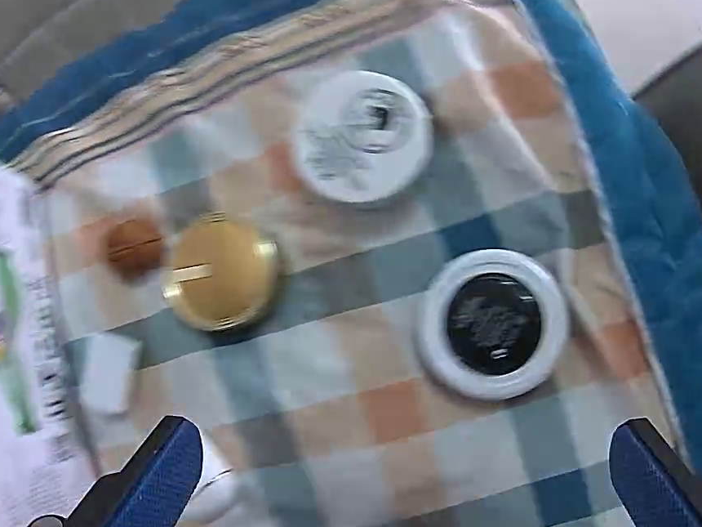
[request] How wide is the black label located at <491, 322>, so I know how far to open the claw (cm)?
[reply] 4.6 centimetres
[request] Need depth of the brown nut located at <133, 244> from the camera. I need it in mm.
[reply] 262 millimetres
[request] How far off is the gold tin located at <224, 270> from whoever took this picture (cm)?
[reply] 25.2 centimetres
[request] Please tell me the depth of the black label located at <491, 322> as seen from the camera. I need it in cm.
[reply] 23.9 centimetres
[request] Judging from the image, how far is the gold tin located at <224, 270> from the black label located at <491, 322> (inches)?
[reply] 5.5 inches
